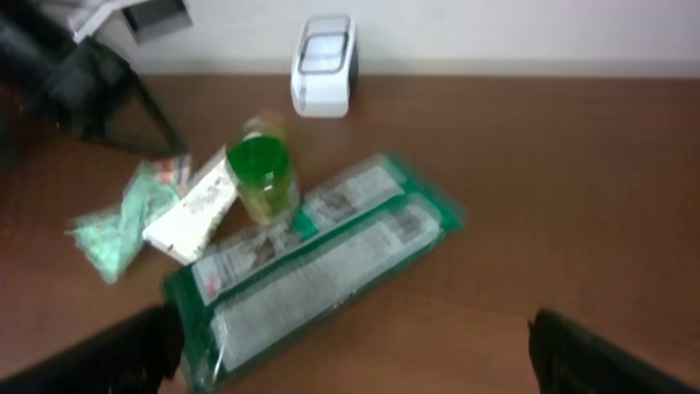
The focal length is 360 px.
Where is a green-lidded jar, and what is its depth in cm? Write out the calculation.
Pixel: (258, 158)
Endpoints: (252, 137), (278, 220)
Size in the image = sqrt((278 - 252)^2 + (220 - 137)^2) = 87 px
True size ≈ 9.6 cm
Depth = focal length * true size / size in the image = 360 * 9.6 / 87 = 39.7 cm
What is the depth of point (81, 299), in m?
0.38
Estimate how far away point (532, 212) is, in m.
0.38
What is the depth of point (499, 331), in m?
0.30
